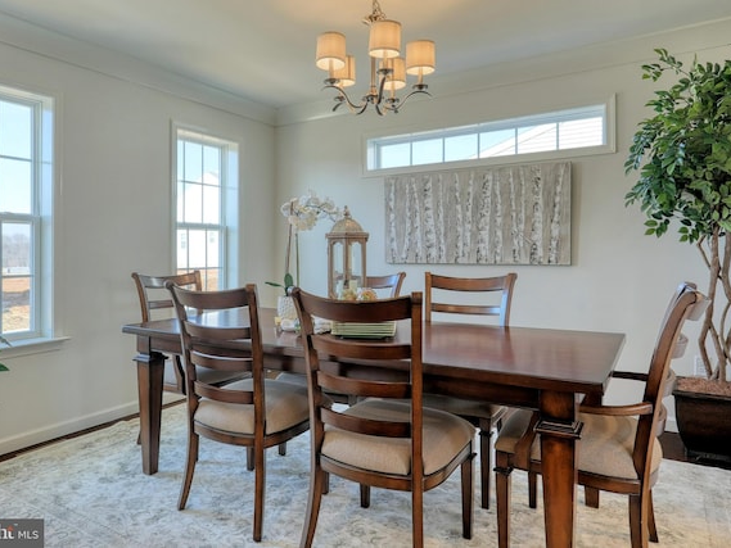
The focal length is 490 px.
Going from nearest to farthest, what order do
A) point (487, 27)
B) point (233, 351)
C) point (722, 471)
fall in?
point (233, 351), point (722, 471), point (487, 27)

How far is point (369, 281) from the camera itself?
309 centimetres

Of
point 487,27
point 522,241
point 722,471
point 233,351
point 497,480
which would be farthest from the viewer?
point 522,241

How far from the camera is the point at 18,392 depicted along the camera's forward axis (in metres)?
2.96

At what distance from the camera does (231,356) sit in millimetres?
2145

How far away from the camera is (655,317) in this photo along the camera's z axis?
127 inches

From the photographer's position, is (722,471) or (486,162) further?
(486,162)

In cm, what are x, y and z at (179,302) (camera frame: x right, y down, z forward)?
(-78, 12, 205)

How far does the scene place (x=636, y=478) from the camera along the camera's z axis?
5.09ft

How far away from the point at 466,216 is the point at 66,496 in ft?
10.1

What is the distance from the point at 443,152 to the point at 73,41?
272 centimetres

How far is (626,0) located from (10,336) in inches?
162

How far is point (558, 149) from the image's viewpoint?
3.50 m

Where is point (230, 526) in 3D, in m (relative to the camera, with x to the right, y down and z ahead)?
(-0.57, 1.08, 2.07)

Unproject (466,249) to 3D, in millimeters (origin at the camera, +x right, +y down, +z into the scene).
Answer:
(797, -192, 3813)

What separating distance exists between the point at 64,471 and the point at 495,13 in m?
3.51

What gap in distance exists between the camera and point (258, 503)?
6.48 feet

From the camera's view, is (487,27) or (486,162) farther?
(486,162)

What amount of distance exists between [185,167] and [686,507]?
4.07 meters

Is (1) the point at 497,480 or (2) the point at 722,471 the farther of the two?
(2) the point at 722,471

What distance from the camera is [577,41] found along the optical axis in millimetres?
3257

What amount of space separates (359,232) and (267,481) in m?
1.36

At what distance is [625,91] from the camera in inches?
129
